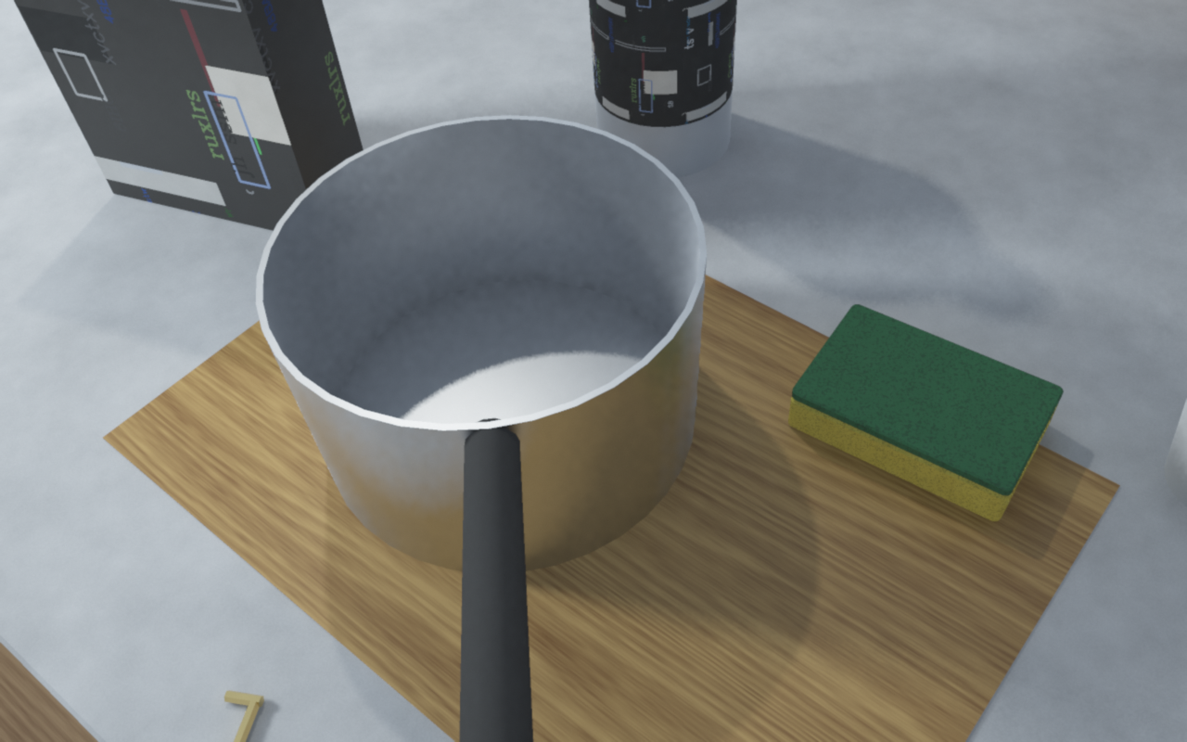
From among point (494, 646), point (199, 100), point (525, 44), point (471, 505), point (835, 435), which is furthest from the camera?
point (525, 44)

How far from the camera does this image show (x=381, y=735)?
0.449 m

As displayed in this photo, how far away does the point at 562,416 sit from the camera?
41.2 cm

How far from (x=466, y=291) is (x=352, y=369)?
0.267ft

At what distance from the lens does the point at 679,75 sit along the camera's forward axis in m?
0.618

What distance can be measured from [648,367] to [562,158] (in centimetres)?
16.5

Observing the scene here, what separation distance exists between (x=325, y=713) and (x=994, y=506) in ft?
1.032

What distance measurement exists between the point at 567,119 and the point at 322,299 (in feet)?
0.854

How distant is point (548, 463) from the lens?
432mm

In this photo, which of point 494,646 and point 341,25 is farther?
point 341,25

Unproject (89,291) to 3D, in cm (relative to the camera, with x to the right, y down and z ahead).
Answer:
(-30.4, -4.8, 63.8)

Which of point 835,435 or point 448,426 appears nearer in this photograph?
point 448,426

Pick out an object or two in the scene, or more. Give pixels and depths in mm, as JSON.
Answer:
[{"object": "sponge", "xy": [925, 409], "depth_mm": 508}]

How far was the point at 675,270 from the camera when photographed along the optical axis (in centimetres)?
52.9

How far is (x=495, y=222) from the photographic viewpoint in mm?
583

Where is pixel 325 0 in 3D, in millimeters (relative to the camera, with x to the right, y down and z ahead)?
(-214, -295, 842)

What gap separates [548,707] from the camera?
45.2 cm

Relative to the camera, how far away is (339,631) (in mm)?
481
